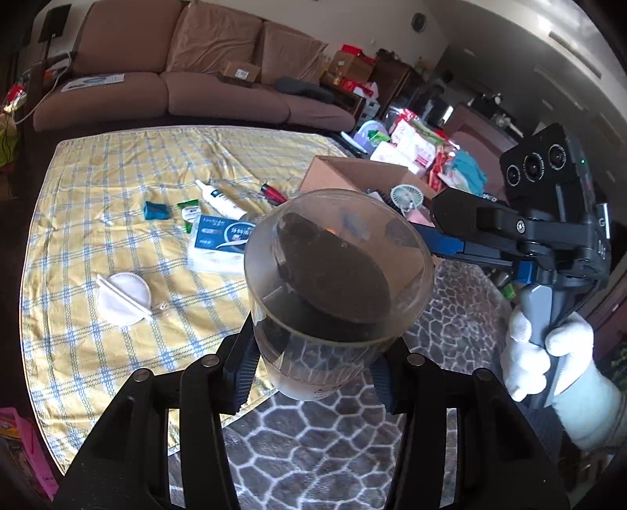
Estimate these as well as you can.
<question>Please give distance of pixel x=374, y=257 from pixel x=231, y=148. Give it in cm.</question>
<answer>46.5</answer>
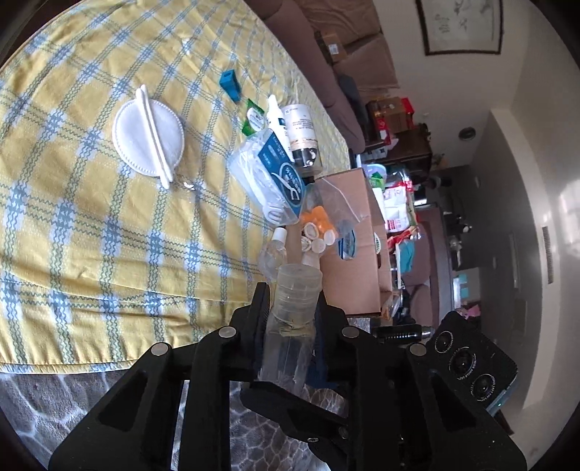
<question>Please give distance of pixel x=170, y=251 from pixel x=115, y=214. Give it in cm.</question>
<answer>4.2</answer>
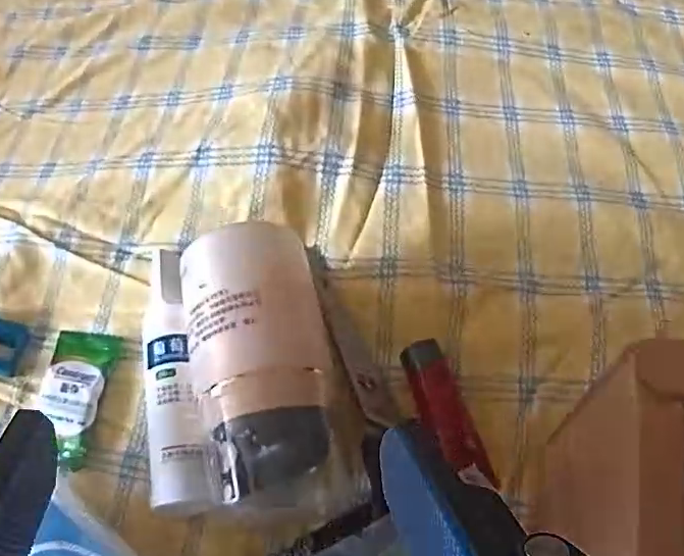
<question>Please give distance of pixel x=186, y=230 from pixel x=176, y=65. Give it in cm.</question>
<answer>11.3</answer>
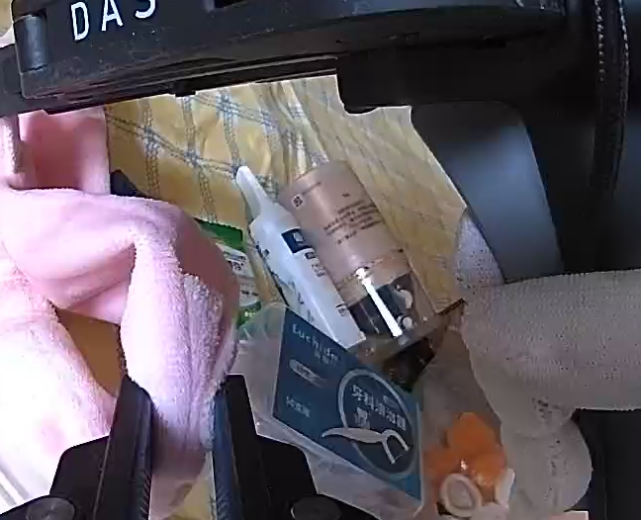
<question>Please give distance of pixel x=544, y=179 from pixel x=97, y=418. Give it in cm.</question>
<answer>11.0</answer>
